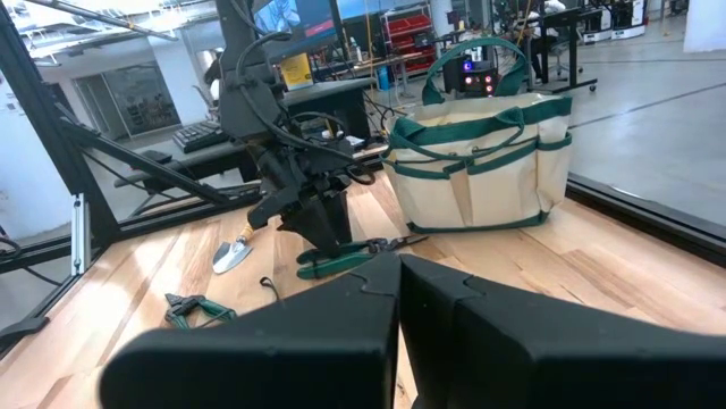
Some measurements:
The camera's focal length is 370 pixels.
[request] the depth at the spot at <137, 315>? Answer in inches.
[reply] 17.7 in.
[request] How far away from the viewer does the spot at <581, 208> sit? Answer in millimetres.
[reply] 457 mm.
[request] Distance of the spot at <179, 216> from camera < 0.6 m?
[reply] No.
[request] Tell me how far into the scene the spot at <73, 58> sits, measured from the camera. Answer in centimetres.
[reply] 404.2 cm.
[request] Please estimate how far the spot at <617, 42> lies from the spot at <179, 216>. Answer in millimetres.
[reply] 6474 mm.
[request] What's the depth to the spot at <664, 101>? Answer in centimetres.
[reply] 345.2 cm.
